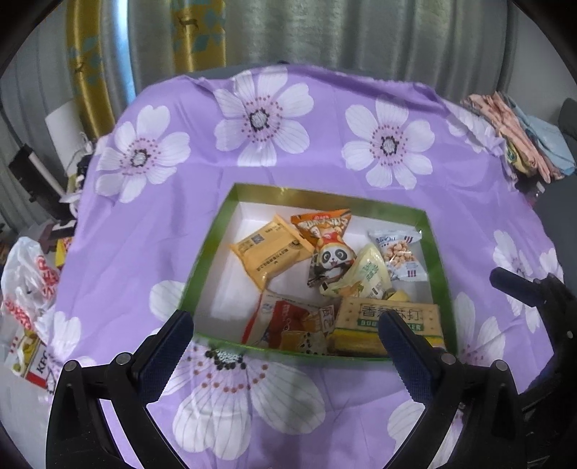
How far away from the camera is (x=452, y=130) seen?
1.269ft

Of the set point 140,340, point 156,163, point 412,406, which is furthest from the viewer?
point 156,163

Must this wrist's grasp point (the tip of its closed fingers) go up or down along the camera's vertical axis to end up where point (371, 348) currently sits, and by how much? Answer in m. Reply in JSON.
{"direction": "down", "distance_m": 0.051}

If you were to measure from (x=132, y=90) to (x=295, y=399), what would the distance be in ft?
3.474

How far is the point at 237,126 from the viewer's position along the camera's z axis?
1.308 feet

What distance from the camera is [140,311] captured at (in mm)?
230

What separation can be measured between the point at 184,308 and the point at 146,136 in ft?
1.431

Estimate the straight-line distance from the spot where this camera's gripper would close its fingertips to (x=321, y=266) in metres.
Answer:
0.130

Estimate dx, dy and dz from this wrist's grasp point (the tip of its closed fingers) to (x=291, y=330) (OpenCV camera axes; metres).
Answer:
(0.006, 0.047, 0.075)

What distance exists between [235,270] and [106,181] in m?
0.357

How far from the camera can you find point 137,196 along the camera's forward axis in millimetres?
361

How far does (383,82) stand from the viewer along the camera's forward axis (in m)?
0.337

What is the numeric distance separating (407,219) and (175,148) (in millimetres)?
480

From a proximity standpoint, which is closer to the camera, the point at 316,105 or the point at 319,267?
the point at 319,267

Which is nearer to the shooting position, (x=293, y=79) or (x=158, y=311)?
(x=158, y=311)

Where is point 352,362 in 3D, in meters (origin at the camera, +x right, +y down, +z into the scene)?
(0.056, 0.100, 0.167)

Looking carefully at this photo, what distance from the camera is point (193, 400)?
7.02 inches

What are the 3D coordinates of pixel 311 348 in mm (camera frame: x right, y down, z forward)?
(24, 97, 196)

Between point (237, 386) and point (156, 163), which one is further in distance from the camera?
point (156, 163)

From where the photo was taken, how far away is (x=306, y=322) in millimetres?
216

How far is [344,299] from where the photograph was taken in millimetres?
210

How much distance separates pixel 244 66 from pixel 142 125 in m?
0.287

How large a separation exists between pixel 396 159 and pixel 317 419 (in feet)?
1.690

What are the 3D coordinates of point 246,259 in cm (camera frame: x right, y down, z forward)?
(-4.7, 1.5, 26.2)

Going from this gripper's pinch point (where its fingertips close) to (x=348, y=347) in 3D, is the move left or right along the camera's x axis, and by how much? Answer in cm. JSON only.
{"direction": "right", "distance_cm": 5.3}

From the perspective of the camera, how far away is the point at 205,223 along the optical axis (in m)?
0.327

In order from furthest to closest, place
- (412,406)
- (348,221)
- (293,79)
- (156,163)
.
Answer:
(156,163) → (293,79) → (348,221) → (412,406)
